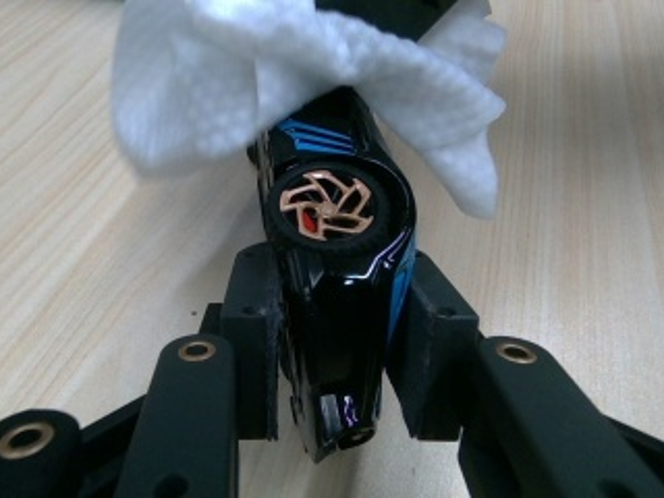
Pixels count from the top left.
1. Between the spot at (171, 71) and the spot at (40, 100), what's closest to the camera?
the spot at (171, 71)
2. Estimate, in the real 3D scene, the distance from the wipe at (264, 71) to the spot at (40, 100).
roughly 0.177 meters
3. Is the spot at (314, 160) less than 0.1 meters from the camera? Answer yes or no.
yes
